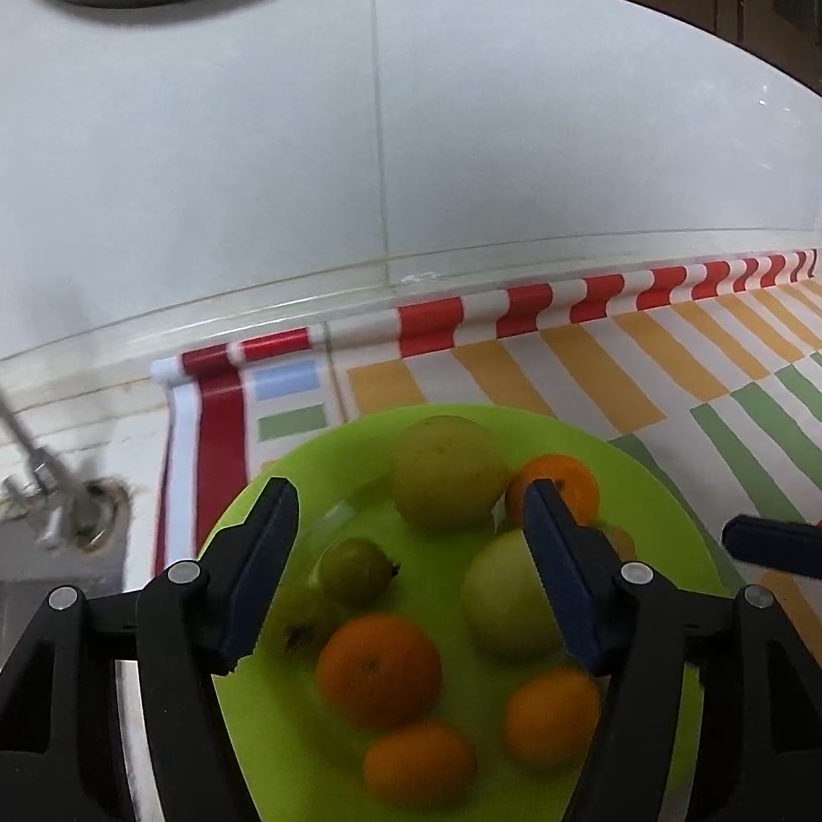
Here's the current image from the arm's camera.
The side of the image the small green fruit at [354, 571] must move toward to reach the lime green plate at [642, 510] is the right.
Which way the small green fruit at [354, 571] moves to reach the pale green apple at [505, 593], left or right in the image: right.
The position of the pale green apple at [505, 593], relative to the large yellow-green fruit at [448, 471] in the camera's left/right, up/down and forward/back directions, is 15mm right, 32mm down and 45mm back.
